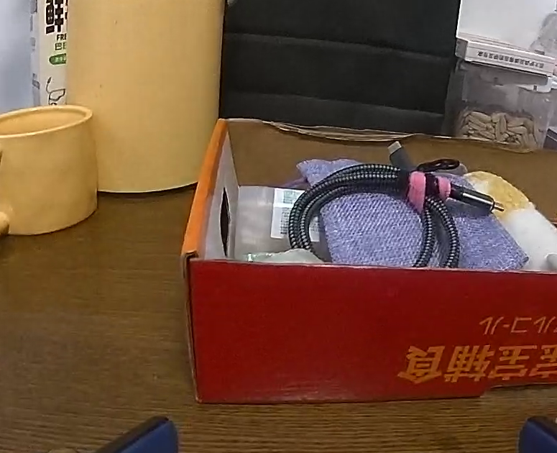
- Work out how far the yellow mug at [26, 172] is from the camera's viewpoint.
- 34.5 centimetres
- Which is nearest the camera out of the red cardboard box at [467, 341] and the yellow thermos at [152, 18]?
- The red cardboard box
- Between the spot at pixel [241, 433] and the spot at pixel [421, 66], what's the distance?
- 43.6 centimetres
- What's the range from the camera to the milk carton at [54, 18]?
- 46.3 centimetres
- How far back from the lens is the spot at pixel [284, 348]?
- 20.6 centimetres
